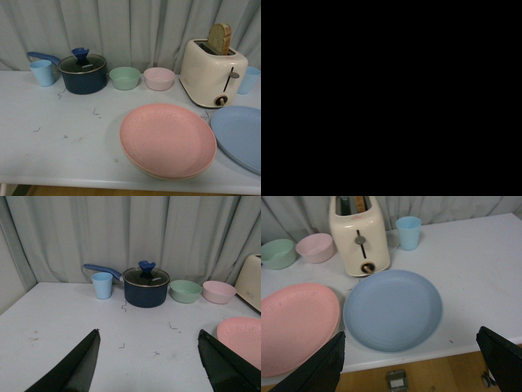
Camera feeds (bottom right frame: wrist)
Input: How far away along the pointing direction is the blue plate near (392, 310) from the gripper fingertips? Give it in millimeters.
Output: 240 mm.
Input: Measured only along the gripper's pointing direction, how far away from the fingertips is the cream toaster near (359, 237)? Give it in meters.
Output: 0.301 m.
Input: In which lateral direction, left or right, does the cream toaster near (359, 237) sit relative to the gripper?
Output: Left.
